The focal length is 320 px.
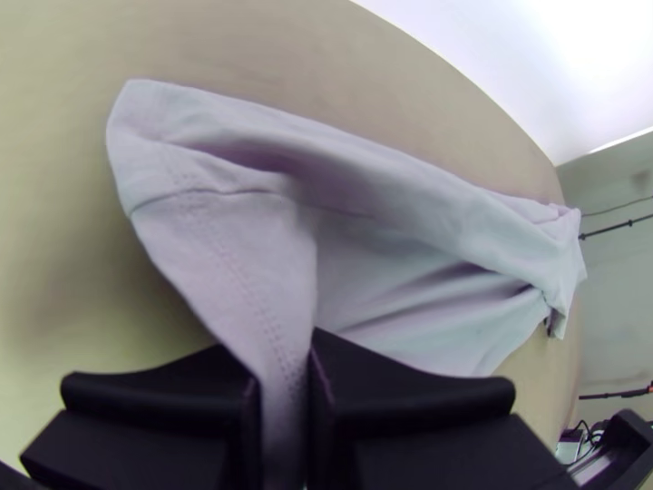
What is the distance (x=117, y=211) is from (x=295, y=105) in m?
0.099

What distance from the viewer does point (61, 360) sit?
6.8 cm

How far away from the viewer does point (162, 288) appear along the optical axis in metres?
0.095

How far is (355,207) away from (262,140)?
0.051m

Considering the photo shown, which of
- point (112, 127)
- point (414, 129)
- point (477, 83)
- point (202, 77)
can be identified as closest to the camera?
point (112, 127)

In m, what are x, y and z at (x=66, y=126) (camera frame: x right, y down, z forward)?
(-0.094, -0.045, 0.080)

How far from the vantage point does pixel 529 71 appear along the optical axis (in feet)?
1.220

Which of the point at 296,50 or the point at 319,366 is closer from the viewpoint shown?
the point at 319,366

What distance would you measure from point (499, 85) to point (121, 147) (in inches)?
20.87

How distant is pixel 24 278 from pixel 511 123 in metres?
0.590

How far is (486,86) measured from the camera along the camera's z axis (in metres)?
0.388

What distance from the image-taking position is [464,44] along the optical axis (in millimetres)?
316

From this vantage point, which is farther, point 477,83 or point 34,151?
point 477,83

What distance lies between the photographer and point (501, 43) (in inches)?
12.30

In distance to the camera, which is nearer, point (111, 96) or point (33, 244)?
point (33, 244)

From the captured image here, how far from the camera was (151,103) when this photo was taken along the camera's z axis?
100 millimetres

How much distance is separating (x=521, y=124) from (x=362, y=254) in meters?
0.553

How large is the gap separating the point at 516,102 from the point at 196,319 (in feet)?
2.013

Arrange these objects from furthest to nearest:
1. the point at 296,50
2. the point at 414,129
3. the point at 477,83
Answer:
the point at 477,83 > the point at 414,129 > the point at 296,50

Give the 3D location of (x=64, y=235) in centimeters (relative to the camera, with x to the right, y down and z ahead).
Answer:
(-8.5, -0.4, 7.7)

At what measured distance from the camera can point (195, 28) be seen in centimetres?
12.0

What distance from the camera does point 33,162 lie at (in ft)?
0.231

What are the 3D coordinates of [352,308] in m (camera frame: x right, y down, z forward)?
(0.011, 0.027, 0.135)
